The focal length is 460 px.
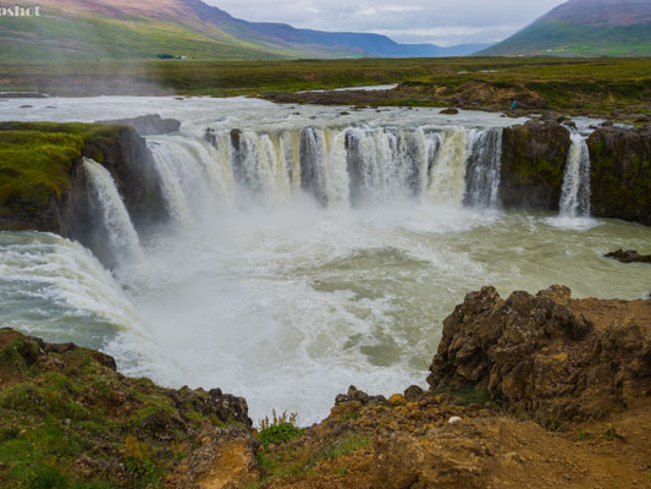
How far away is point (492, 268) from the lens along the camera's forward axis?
78.2ft

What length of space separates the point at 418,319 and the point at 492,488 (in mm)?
13462

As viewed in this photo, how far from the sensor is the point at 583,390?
8095mm

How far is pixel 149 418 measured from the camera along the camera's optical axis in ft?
28.6

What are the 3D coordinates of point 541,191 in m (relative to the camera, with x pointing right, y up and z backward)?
(16.06, 3.95, -34.02)

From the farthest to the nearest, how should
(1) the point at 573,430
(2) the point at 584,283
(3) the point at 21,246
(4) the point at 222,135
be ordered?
(4) the point at 222,135 → (2) the point at 584,283 → (3) the point at 21,246 → (1) the point at 573,430

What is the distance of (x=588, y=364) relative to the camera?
8440 mm

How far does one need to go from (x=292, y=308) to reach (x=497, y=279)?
10277mm

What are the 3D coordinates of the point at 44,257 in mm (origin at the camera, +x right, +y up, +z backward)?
(-9700, -442, -15730)

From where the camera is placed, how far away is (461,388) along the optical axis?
10.8 meters

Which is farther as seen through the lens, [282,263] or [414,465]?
[282,263]

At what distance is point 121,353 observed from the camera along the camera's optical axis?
478 inches

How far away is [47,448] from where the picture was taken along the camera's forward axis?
6884 millimetres

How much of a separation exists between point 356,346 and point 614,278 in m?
14.3

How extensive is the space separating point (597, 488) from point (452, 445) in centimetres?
175

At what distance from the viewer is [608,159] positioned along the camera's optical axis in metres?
32.3

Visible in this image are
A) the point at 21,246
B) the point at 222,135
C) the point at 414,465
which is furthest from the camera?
the point at 222,135

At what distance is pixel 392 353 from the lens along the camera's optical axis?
652 inches

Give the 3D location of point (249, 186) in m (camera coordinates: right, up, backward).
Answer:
(-5.51, 4.23, -33.25)

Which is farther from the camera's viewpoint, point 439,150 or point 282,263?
point 439,150

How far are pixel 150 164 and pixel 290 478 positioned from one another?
2509 centimetres

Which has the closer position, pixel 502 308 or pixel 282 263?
pixel 502 308

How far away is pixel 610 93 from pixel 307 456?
231ft
